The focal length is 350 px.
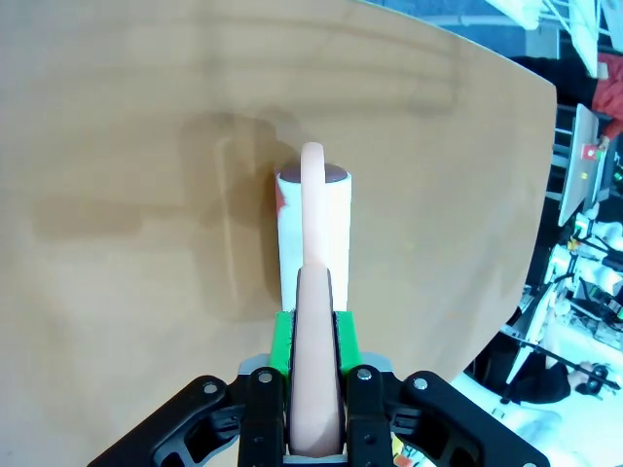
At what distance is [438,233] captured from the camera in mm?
381

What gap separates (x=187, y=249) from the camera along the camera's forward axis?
0.639 feet

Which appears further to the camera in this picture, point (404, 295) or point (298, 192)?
point (404, 295)

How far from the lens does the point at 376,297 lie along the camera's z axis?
13.26 inches

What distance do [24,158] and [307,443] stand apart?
0.166 meters

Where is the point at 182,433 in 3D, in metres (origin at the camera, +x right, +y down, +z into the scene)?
(-0.037, 0.056, 0.087)

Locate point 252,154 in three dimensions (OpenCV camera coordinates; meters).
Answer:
(-0.035, -0.050, 0.203)

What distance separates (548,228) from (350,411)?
6.267 ft

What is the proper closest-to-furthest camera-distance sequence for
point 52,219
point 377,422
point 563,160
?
point 377,422 < point 52,219 < point 563,160

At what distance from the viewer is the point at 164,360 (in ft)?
0.670

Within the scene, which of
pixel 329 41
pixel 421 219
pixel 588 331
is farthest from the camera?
pixel 588 331

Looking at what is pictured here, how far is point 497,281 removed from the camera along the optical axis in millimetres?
610

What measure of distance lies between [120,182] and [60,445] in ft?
0.596

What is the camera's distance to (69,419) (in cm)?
16.6

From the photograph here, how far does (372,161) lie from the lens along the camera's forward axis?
0.893ft

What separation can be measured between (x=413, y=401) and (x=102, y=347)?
0.560 ft

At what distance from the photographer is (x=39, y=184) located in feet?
0.426

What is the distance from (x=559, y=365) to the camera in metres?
1.736

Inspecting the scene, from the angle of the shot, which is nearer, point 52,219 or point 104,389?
point 52,219

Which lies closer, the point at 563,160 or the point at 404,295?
the point at 404,295

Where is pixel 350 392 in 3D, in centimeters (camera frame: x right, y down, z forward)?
(1.2, 4.8, 10.2)

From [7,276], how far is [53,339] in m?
0.044

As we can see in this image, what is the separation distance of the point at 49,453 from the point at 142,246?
167 millimetres
